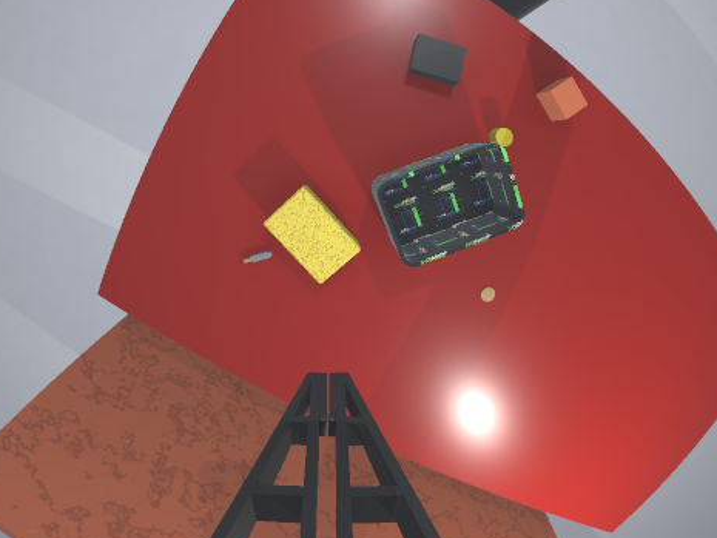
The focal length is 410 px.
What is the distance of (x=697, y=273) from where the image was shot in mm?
545

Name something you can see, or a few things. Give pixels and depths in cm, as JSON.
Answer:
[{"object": "bin", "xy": [449, 202], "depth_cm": 49.8}, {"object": "block", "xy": [437, 60], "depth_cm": 42.4}, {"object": "cap", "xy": [501, 136], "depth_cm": 45.6}, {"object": "sponge", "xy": [312, 235], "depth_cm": 46.6}, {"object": "plug", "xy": [258, 256], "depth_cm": 50.2}, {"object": "coin", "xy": [488, 293], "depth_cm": 53.5}]

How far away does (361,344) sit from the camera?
0.550 m

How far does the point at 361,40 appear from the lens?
1.446 feet

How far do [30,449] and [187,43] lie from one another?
104.2 cm

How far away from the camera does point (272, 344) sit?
1.789 ft

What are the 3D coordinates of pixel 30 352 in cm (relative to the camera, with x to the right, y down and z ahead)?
(-125.9, 31.0, 118.7)

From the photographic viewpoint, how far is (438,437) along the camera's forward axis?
0.602m

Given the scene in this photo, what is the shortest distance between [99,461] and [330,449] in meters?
0.459

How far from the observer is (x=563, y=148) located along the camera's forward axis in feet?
1.590

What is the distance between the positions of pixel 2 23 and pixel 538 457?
1.966 m

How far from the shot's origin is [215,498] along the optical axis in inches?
19.80

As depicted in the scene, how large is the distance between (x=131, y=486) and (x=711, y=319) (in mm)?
1009

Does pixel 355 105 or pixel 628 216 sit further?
pixel 628 216

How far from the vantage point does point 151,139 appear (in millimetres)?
1016

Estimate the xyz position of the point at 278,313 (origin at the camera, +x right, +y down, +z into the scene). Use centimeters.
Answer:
(-10.6, 5.9, 53.3)
